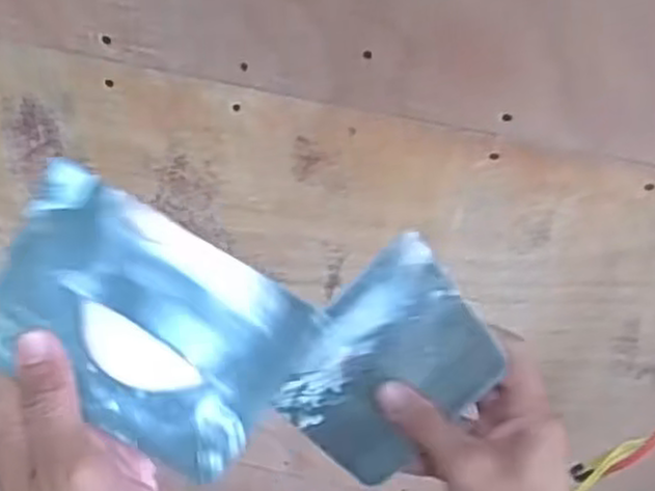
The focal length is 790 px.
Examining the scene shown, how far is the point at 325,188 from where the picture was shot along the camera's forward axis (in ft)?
2.290

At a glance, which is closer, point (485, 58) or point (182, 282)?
point (182, 282)

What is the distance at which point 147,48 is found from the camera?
61.8 centimetres

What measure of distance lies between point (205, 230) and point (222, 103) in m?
0.145

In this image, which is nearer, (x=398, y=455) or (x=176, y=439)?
(x=176, y=439)

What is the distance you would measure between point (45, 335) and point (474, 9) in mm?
389

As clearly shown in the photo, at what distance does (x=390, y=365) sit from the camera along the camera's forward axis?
18.00 inches

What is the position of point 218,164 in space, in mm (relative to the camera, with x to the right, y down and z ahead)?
(-96, -71, 690)

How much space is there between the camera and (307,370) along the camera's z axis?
0.463m

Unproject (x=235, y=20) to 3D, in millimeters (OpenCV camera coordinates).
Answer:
(-70, -170, 593)

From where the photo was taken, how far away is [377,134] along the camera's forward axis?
651 millimetres

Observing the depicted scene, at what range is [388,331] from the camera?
1.508 feet

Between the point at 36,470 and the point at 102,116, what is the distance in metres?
0.436

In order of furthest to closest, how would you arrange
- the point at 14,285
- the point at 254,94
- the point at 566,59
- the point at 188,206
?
the point at 188,206
the point at 254,94
the point at 566,59
the point at 14,285

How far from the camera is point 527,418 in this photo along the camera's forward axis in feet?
1.412

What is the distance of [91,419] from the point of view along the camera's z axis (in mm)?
326

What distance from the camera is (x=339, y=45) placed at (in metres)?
0.596

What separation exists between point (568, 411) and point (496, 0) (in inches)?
19.19

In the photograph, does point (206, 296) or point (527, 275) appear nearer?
point (206, 296)

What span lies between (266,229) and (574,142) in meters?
0.279

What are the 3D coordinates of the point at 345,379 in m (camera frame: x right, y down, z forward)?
(0.010, 0.077, 0.459)

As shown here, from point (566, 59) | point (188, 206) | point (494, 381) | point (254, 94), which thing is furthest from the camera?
point (188, 206)

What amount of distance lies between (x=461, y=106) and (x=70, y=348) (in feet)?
1.290
